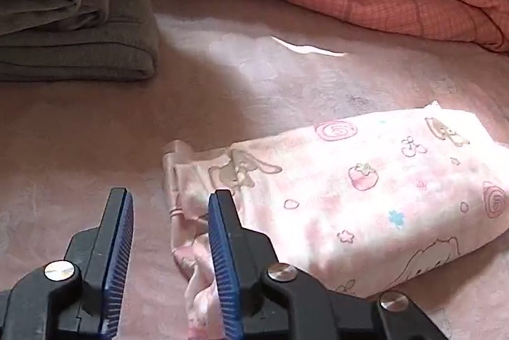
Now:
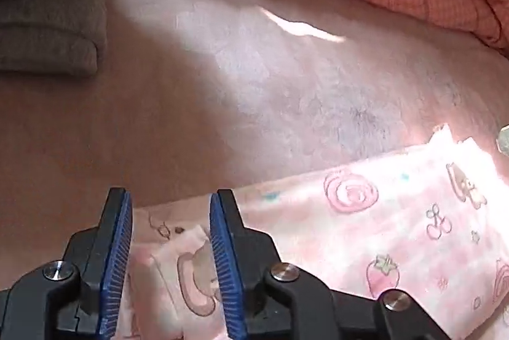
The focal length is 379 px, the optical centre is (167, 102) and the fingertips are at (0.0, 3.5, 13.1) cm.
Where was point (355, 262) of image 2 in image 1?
[338, 166]
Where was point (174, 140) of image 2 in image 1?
[209, 115]
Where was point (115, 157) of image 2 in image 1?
[168, 126]
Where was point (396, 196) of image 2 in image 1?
[374, 132]
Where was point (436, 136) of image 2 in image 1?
[423, 108]
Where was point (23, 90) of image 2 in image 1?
[103, 87]
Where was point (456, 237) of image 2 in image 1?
[433, 158]
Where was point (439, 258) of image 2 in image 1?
[416, 169]
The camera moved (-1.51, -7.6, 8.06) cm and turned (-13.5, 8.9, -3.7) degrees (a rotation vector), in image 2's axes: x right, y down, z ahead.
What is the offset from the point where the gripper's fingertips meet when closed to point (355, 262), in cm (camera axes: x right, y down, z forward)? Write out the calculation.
Match in image 1: (338, 166)
Lens distortion: too large to triangulate
Depth by eye ~ 13.7 cm
Right of the camera ~ 8.0 cm
Down from the camera ~ 6.8 cm
Offset = (right, down, depth) - fingertips = (8.0, 6.8, 13.7) - (0.0, 3.5, 13.1) = (8.0, 3.3, 0.6) cm
Between the fingers? no
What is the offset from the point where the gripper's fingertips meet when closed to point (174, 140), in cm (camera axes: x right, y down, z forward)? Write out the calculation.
Match in image 1: (209, 115)
Lens distortion: small
With the camera's turn undone = (209, 115) rotated by (13.5, -8.9, 3.7) degrees = (152, 26)
Parallax in y = 26 - 140 = -114 px
Pixels from centre = 26 - 102 = -76 px
Depth = (focal length * move down - pixels from centre * move ahead) / parallax = (379 * (-7.6) - (-76) * 8.06) / (-114) = (-2880.4 - (-612.56)) / (-114) = -2267.84 / (-114) = 19.9 cm
Right of the camera = (x - centre x) * depth / focal length = (174 - 167) * 19.9 / 379 = 0.4 cm
Down from the camera = (y - centre y) * depth / focal length = (140 - 102) * 19.9 / 379 = 2.0 cm
Offset = (right, down, depth) - fingertips = (0.4, 2.0, 19.9) - (0.0, 3.5, 13.1) = (0.4, -1.5, 6.8) cm
Between the fingers? no
